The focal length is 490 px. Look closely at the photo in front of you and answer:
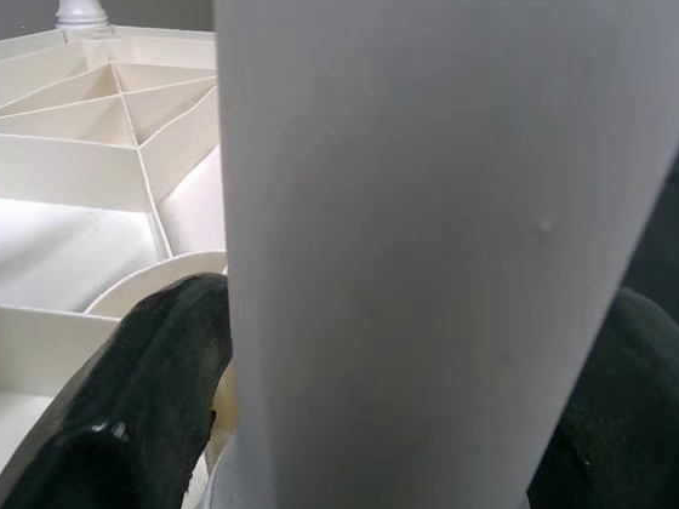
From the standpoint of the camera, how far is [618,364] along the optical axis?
0.211 feet

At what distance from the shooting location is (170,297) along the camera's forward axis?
2.86 inches

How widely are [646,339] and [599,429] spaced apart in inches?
0.53

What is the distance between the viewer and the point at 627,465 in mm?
64

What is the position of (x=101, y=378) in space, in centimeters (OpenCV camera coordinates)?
(-2.9, 1.5, 6.0)

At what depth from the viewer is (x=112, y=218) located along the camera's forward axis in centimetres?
26.4

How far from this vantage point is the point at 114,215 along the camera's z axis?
267 millimetres

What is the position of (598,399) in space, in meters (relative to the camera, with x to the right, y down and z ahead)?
(0.034, 0.019, 0.066)

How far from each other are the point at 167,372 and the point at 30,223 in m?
0.242

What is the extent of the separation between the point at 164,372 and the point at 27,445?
17mm

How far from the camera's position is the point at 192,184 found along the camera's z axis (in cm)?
29.2

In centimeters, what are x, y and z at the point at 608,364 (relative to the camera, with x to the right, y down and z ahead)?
(3.5, 1.4, 6.5)

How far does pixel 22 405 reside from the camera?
0.159m

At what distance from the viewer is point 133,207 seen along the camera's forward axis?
0.895ft

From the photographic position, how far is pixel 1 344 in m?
0.164
